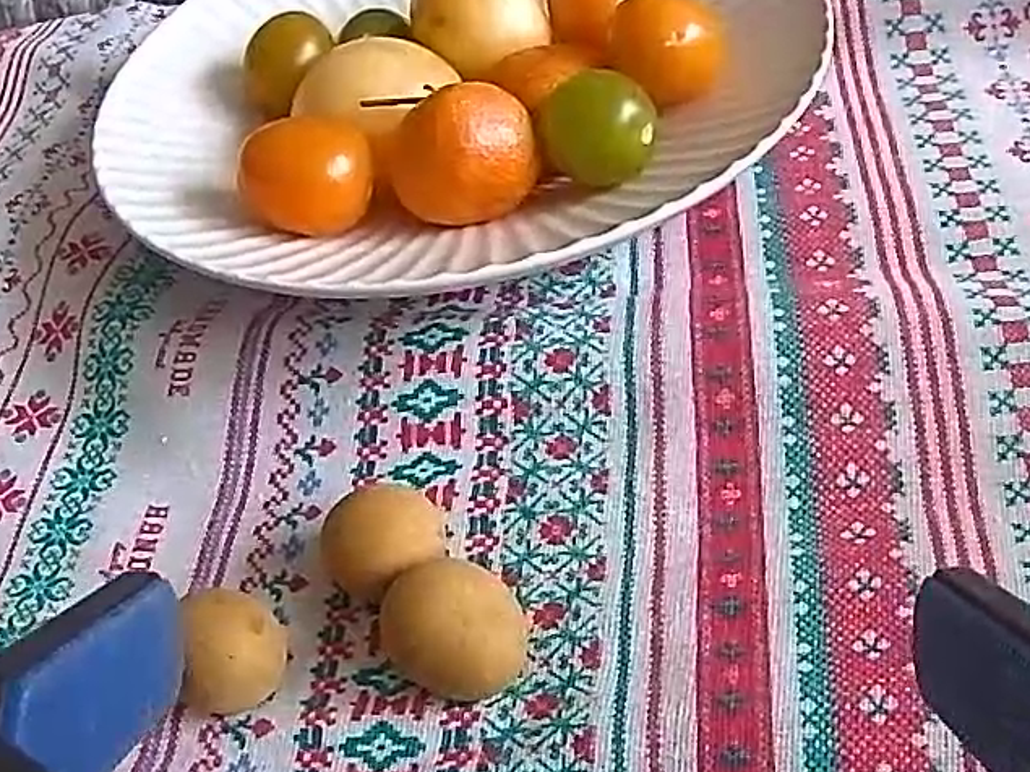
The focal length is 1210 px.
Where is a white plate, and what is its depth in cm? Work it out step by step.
Position in the image: (172, 119)
Endpoints: (92, 162), (826, 10)
Apparent size = √((826 − 92)² + (162 − 10)²) = 750 px
Actual size ≈ 20.6 cm
Distance = focal length × actual size / apparent size = 1210 × 20.6 / 750 = 33.2 cm
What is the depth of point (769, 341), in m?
0.270
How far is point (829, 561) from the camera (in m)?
0.233
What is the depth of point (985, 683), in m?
0.106
